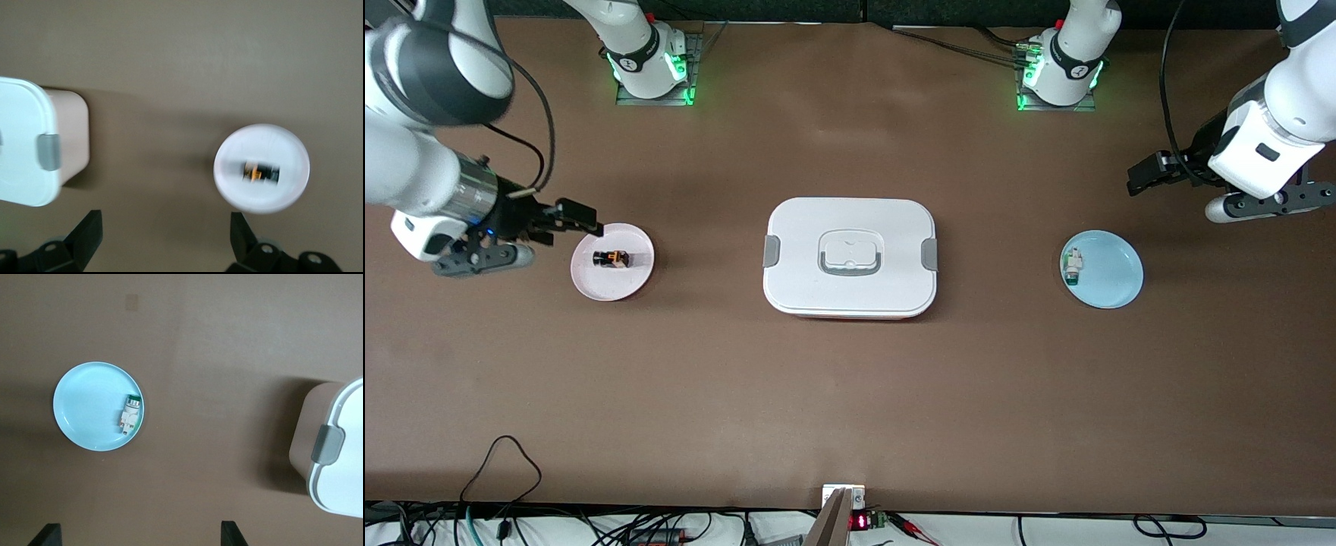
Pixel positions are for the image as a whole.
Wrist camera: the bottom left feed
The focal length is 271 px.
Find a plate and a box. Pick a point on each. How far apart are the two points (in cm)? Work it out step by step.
Plate: pixel (85, 407), depth ≈ 56.3 cm
Box: pixel (352, 451), depth ≈ 43.2 cm
Offset in the image plane ≈ 47.3 cm
Depth offset = 56.3 - 43.2 = 13.1 cm
Straight-line distance = sqrt(offset in the image plane^2 + depth offset^2) = sqrt(47.3^2 + 13.1^2) = 49.1 cm
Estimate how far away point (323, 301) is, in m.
0.517
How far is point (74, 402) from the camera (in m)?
0.560
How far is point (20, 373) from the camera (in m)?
0.549
